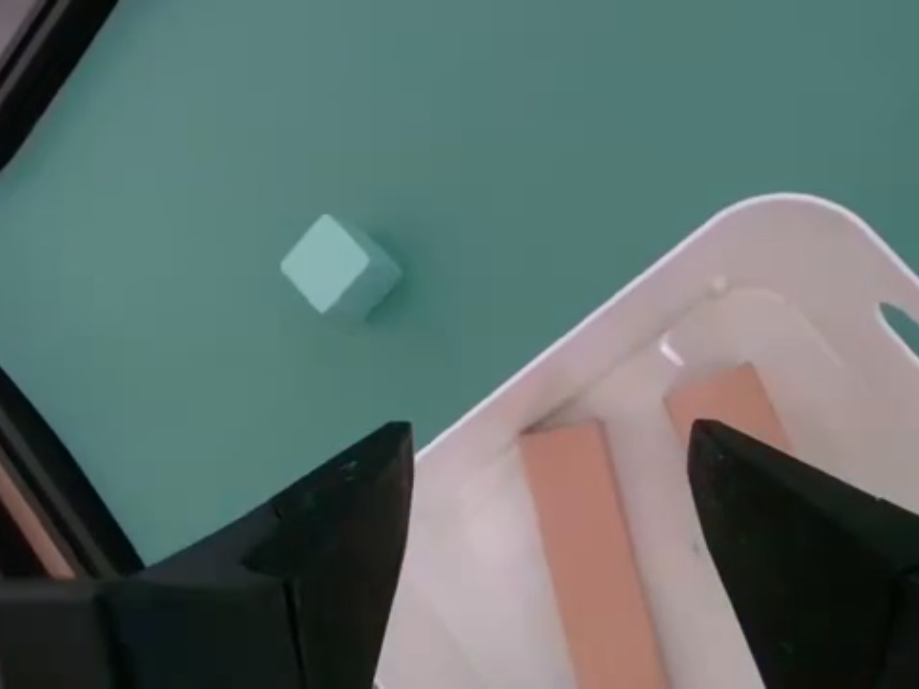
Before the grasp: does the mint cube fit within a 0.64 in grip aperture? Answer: Nope
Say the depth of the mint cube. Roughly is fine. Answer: Approximately 9 in
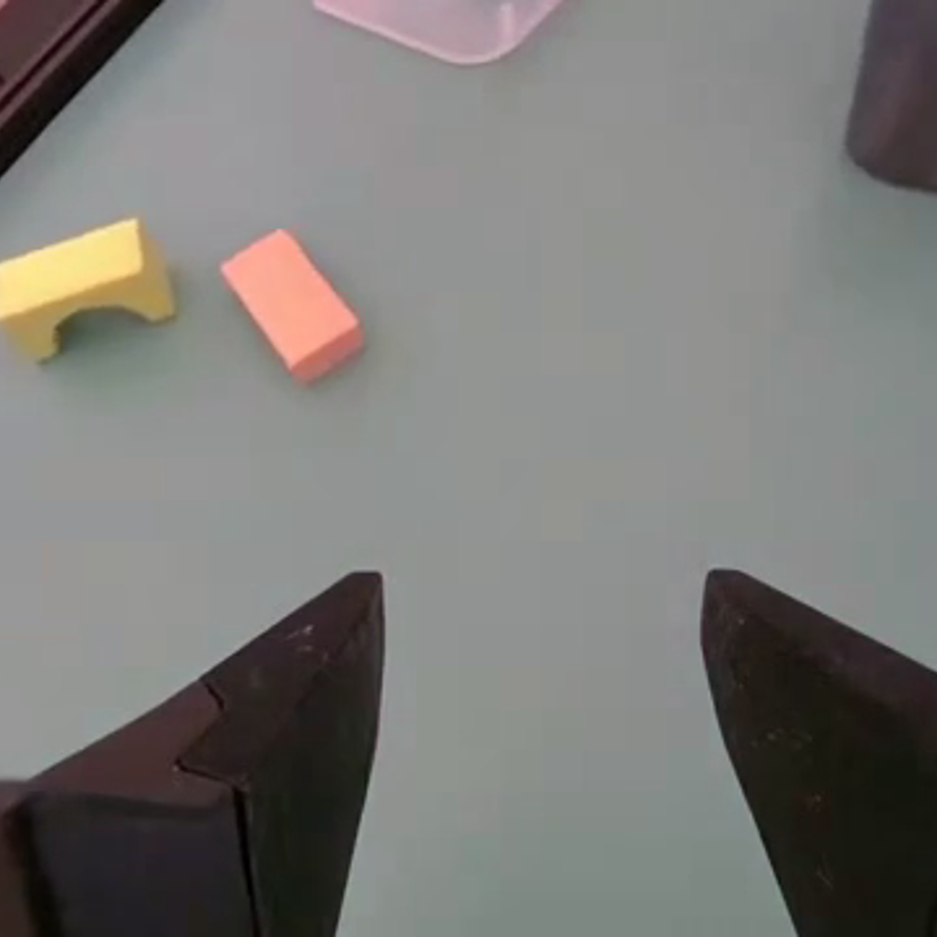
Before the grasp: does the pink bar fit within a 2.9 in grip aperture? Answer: Yep
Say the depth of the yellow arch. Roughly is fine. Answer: Approximately 12 in
